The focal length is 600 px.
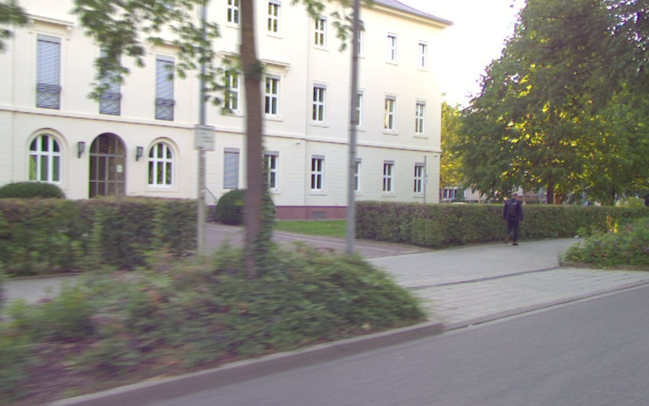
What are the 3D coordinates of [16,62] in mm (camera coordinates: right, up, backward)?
(-12736, 5586, -23839)

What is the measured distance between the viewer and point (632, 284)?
1199 cm

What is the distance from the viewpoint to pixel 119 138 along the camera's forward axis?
27223 millimetres

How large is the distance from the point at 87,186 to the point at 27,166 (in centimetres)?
713

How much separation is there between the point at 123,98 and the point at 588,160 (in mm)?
21524

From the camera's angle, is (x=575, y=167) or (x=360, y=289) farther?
(x=575, y=167)

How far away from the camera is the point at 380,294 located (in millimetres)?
7350

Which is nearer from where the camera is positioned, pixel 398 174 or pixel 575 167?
pixel 575 167

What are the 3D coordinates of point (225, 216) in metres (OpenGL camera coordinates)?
(-4.27, -0.54, -25.60)

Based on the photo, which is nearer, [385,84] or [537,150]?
[537,150]

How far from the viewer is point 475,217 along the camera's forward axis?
19895 millimetres

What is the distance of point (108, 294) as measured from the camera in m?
5.96

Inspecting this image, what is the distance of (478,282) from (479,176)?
21.5 meters

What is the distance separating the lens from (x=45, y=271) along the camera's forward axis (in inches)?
397

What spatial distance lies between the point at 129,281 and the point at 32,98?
2114cm

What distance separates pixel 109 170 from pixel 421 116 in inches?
857

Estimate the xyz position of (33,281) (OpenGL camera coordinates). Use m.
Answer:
(-4.73, -1.22, -9.41)

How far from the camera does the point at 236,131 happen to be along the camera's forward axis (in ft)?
103

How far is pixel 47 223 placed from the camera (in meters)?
10.0

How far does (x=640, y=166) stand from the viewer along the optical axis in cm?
3083

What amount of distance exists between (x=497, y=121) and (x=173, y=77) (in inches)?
935

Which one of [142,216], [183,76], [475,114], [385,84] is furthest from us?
[385,84]

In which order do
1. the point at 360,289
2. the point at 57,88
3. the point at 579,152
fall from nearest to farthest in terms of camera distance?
the point at 360,289
the point at 57,88
the point at 579,152
